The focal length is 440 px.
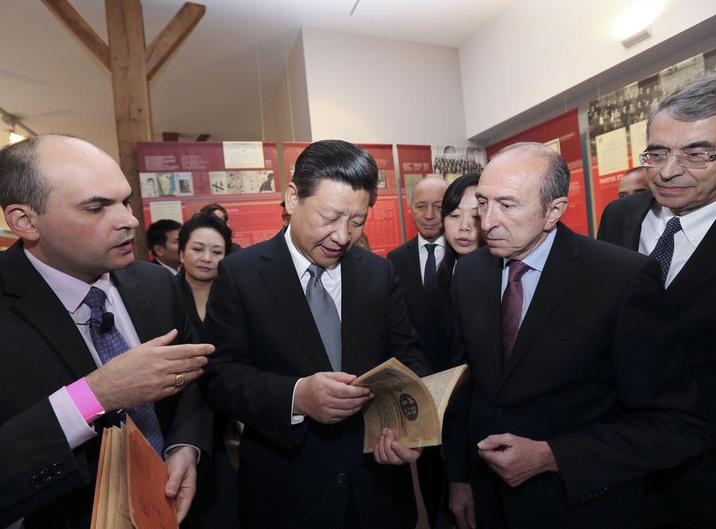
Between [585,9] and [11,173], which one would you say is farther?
[585,9]

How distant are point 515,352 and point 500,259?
0.43 m

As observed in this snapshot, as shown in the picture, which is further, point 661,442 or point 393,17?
point 393,17

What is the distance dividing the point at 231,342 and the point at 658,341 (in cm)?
129

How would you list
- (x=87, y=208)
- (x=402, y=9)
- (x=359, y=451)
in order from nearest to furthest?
(x=87, y=208), (x=359, y=451), (x=402, y=9)

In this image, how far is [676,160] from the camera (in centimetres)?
159

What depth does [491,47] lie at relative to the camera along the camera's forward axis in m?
5.72

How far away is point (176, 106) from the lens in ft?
26.8

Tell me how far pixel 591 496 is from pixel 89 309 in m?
1.59

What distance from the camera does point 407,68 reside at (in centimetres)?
617

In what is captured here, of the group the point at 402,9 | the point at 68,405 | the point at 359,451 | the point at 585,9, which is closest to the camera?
the point at 68,405

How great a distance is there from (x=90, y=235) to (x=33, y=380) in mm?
416

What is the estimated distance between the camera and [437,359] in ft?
8.16

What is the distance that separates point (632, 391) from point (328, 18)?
5500 millimetres

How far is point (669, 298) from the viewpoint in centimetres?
149

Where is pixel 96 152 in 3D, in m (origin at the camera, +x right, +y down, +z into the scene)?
(-0.81, -0.35, 1.37)

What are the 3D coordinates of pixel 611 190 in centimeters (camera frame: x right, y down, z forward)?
(252, -73, 440)

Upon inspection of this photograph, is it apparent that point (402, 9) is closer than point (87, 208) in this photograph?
No

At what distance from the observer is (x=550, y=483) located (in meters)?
1.33

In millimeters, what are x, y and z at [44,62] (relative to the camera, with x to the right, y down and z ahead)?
(-4426, -2857, 6262)

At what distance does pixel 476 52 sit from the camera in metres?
6.05

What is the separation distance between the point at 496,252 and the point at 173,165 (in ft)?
13.3

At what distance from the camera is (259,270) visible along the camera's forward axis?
1550mm
